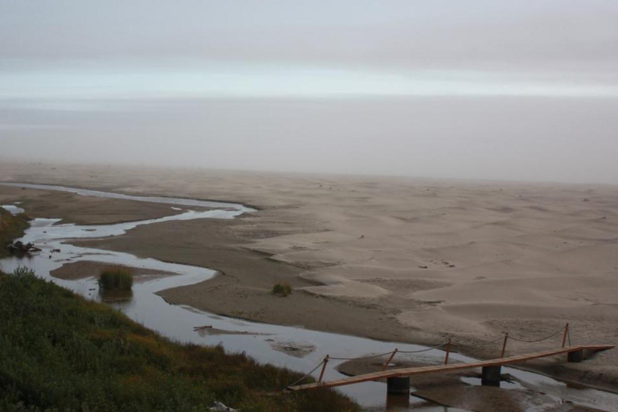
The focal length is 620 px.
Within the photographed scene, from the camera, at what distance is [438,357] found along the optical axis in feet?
52.1

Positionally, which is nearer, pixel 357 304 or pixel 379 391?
pixel 379 391

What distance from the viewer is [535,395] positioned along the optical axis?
13.4 meters

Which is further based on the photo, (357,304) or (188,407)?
(357,304)

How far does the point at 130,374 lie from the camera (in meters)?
10.4

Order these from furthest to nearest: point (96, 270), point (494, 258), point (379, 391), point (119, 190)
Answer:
point (119, 190) > point (494, 258) > point (96, 270) > point (379, 391)

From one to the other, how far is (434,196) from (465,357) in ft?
179

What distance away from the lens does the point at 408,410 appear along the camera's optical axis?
39.2 feet

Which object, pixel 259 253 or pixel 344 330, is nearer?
pixel 344 330

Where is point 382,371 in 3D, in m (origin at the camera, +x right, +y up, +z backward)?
(1.52, -3.47, -13.13)

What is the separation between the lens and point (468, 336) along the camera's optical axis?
17583mm

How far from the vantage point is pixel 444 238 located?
1391 inches

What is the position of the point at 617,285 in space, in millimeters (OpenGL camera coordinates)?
(11511, -3008, -24428)

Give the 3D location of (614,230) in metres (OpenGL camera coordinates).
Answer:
(18.56, -1.54, -39.93)

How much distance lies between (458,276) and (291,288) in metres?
7.23

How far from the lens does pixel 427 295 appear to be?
22206 mm

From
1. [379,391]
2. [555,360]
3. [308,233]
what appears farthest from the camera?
[308,233]

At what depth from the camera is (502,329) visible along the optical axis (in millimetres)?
18397

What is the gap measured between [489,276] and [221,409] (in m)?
18.4

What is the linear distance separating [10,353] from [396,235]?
2915cm

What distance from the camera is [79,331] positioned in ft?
40.0

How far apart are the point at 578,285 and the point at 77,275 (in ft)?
61.9

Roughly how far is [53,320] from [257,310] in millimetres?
8283
